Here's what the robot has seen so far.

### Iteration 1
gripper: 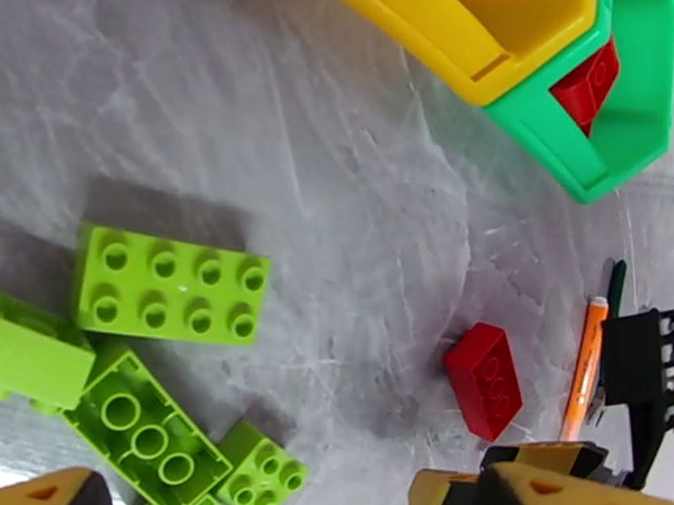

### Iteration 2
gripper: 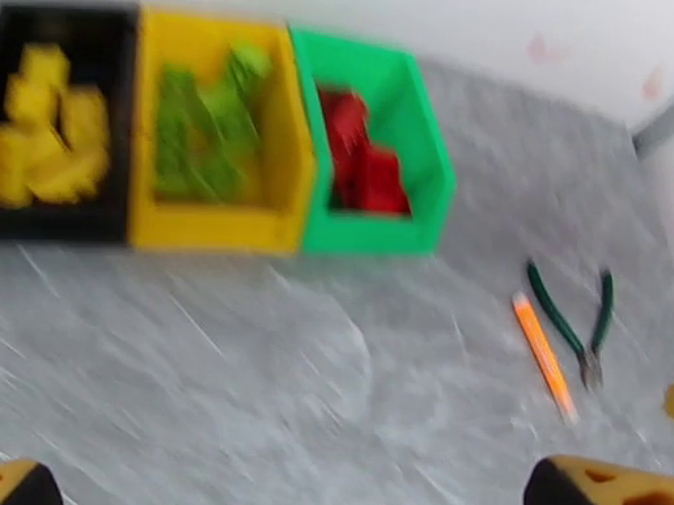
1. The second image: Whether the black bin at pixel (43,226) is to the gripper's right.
no
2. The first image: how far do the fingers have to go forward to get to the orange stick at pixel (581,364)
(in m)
About 0.222m, forward only.
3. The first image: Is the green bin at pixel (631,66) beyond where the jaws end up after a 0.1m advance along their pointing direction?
yes
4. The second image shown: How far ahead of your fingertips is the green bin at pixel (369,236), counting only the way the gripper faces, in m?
It's 0.308m.
